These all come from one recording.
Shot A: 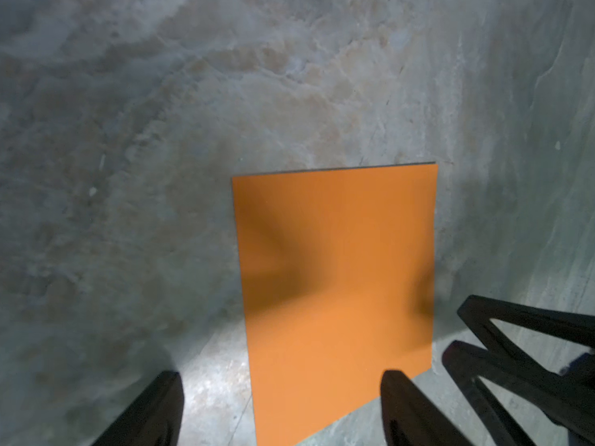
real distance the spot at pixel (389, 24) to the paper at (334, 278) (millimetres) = 117
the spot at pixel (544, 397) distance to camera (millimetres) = 125
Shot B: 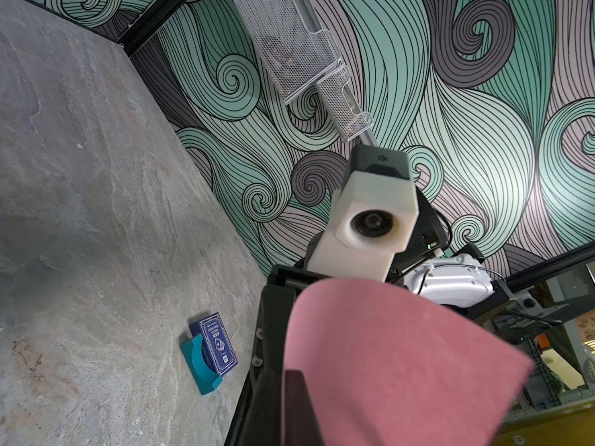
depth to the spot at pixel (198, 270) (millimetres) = 508
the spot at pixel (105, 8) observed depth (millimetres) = 579
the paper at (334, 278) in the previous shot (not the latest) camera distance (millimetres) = 132
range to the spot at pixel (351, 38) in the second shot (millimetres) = 661
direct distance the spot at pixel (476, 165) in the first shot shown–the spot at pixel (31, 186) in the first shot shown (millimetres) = 222
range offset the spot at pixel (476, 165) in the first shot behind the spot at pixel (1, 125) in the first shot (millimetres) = 112
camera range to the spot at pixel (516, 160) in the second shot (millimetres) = 705
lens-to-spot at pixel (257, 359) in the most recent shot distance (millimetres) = 140
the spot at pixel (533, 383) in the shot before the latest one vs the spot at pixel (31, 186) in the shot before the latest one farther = spot at pixel (533, 383) in the shot before the latest one
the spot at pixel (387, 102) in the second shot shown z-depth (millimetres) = 692
